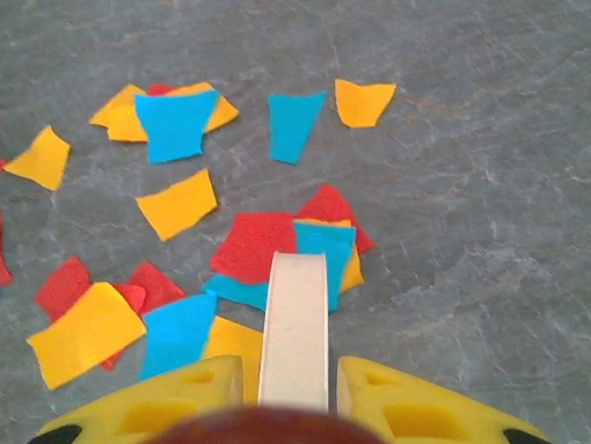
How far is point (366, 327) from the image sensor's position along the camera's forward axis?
11.17 inches

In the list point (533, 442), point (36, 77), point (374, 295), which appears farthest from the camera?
point (36, 77)

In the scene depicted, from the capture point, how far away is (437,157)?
0.334m

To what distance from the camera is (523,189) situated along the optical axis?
0.316 metres

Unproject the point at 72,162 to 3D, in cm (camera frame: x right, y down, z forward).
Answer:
(-18.2, -4.8, 36.4)

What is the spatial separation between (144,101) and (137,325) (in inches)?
7.36

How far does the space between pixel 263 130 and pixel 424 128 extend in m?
0.126

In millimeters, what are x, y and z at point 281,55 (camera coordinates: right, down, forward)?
(-13, -148, 396)

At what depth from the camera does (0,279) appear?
1.058ft

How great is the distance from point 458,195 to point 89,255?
26.6 centimetres

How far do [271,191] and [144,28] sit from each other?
23.1 centimetres

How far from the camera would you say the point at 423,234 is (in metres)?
0.308

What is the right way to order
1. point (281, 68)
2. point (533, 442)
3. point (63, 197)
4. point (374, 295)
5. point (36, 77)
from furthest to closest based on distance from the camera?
point (36, 77)
point (281, 68)
point (63, 197)
point (374, 295)
point (533, 442)

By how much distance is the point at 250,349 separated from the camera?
285mm

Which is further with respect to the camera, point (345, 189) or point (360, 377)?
point (345, 189)

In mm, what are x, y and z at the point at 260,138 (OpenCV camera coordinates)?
(-28, -66, 357)

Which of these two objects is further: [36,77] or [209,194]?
[36,77]

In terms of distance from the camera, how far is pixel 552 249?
29.5 cm

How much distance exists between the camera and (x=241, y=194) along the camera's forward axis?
336 mm

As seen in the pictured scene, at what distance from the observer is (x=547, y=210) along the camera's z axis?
30.7 centimetres

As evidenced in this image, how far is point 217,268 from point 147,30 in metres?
0.263

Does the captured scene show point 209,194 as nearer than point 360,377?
No

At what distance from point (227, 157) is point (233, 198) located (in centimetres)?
3.8
